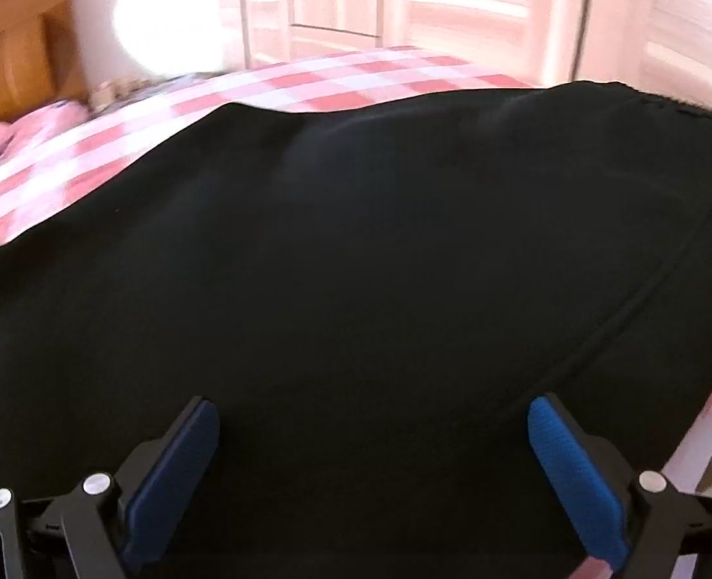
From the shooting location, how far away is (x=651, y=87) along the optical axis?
28.0cm

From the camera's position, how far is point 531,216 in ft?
0.52

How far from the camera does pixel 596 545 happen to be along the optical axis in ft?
0.19

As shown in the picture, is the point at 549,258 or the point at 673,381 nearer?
the point at 673,381

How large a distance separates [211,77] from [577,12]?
144.8cm

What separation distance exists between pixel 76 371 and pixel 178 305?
0.05 meters

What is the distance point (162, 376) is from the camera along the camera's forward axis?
120 mm

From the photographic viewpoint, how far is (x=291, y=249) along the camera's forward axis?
0.15 meters

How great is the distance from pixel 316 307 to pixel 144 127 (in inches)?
13.47

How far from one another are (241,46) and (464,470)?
1502 mm

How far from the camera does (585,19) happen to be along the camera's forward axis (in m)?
0.30

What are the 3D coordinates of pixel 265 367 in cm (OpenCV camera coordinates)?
(-2.9, 2.4, 12.2)

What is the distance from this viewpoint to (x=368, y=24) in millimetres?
613

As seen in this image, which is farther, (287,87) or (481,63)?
(481,63)

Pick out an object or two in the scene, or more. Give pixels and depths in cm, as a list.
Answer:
- bed [312,79]: 41.5 cm

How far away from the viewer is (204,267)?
15.0 centimetres

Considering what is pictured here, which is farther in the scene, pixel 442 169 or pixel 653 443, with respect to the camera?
pixel 442 169

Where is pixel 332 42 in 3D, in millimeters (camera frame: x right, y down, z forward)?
(-55, -529, 733)
